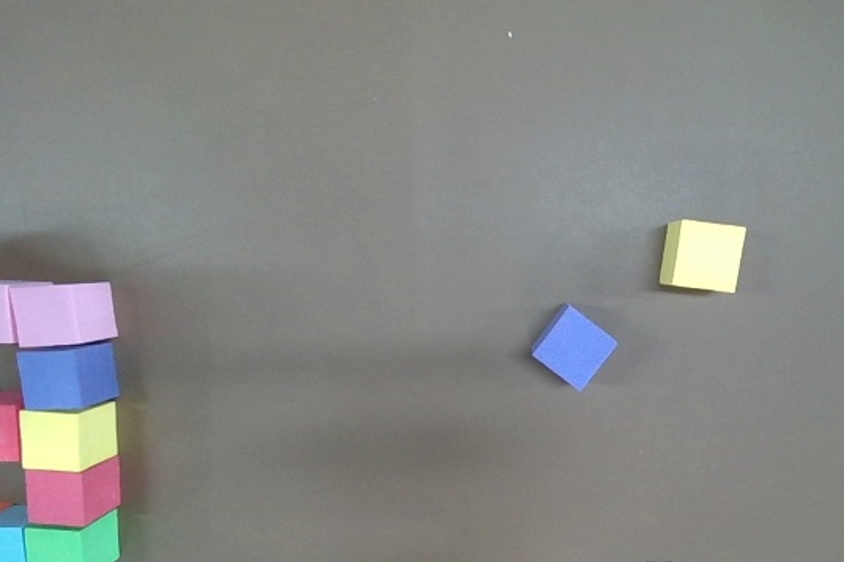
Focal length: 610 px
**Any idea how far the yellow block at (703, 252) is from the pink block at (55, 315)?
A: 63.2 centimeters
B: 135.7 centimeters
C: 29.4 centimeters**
A

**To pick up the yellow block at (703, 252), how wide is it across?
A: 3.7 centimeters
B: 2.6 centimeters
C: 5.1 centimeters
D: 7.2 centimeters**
D

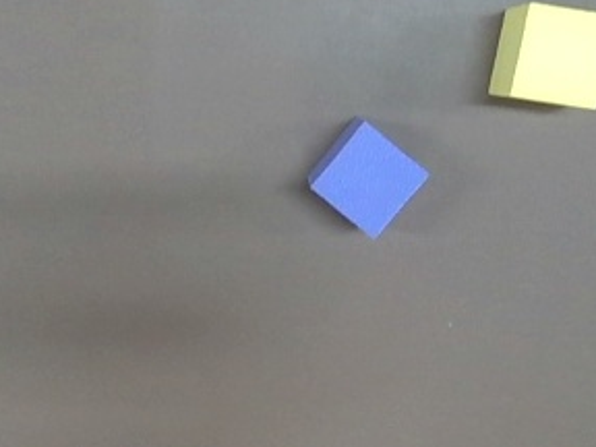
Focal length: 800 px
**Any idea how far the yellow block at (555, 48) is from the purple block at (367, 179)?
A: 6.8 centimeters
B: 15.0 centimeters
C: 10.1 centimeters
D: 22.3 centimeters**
B

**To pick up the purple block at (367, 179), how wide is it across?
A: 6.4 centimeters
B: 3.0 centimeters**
A

